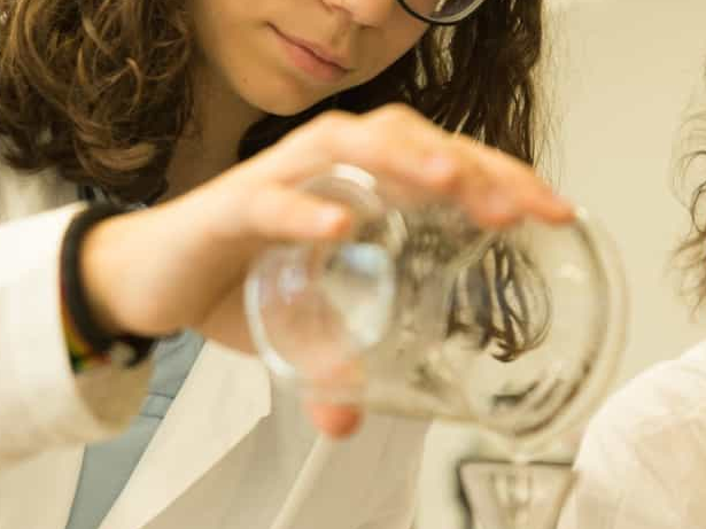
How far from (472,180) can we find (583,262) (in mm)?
97

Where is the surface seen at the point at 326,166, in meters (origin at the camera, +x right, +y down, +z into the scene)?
(-0.01, -0.04, 0.76)

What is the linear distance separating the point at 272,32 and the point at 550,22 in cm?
58

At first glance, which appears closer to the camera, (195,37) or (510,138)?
(195,37)

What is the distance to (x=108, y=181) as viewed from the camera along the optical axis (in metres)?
1.34

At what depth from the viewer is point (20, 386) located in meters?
0.84

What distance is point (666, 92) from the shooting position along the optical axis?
486cm

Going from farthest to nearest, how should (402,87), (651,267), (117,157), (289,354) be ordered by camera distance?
(651,267)
(402,87)
(117,157)
(289,354)

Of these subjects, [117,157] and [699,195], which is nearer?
[117,157]

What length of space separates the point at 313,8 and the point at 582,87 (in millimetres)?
3685

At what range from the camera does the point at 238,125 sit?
58.1 inches

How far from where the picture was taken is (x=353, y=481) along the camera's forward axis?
4.76 feet

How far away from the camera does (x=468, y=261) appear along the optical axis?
80cm

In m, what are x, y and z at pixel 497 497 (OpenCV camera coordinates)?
(0.07, 0.11, 0.76)

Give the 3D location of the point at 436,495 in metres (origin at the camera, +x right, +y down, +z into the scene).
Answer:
(0.27, 0.75, 5.51)

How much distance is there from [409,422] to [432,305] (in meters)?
0.72

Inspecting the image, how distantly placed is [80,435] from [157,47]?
542mm

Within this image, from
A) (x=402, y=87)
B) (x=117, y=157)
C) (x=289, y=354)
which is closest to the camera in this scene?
(x=289, y=354)

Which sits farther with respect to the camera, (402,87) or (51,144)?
(402,87)

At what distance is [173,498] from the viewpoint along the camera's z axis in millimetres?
1308

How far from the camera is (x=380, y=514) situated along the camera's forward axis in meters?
1.58

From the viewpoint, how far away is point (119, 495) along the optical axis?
134 centimetres

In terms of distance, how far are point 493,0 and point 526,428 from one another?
2.64 ft
